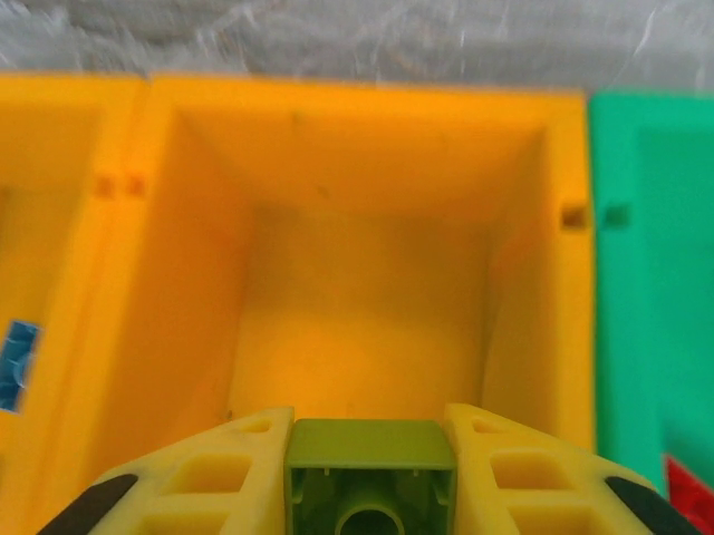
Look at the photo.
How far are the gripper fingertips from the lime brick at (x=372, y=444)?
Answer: 16mm
